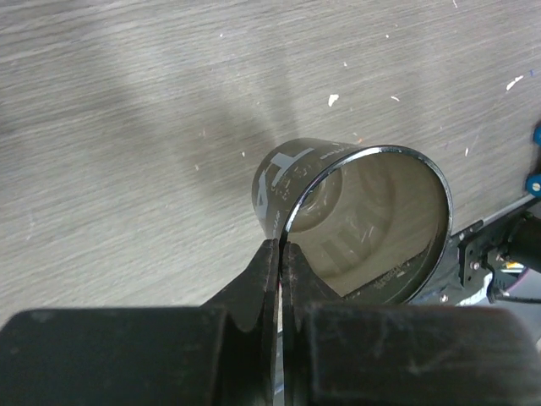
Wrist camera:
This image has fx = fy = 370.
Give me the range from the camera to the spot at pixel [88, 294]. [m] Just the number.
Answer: 0.246
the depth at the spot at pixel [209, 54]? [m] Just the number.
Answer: 0.230
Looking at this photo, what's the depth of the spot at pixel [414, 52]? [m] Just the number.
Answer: 0.302
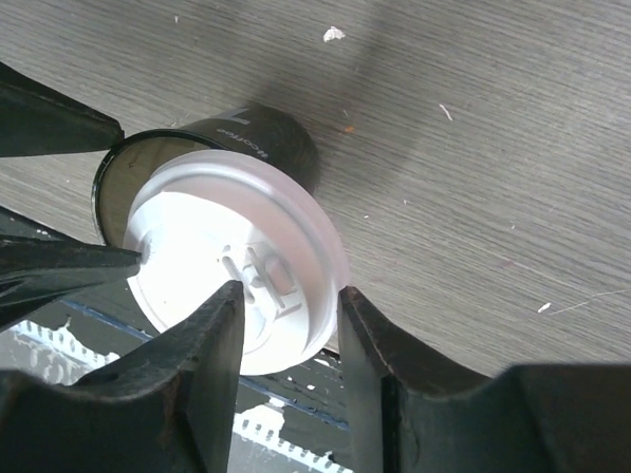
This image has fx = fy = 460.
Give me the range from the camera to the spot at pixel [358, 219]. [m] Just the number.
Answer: 0.261
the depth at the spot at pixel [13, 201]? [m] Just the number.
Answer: 0.326
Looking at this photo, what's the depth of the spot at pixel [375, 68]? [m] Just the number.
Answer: 0.220
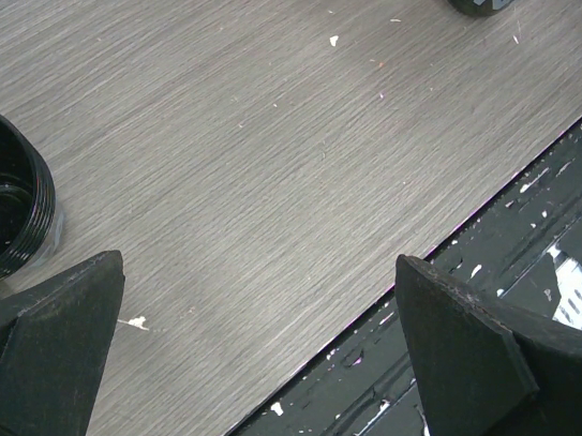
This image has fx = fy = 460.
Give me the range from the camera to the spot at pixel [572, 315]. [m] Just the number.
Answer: 0.407
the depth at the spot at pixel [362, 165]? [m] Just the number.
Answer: 0.385
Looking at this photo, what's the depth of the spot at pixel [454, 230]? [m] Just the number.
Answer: 0.396
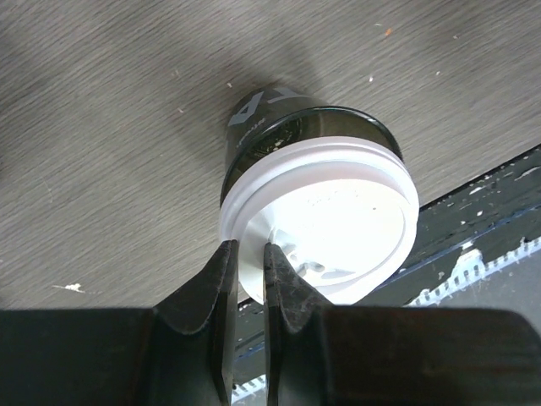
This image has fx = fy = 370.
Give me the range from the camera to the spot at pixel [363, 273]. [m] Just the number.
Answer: 0.165
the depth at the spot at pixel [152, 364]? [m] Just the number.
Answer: 0.039
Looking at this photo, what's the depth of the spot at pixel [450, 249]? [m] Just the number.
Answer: 0.353
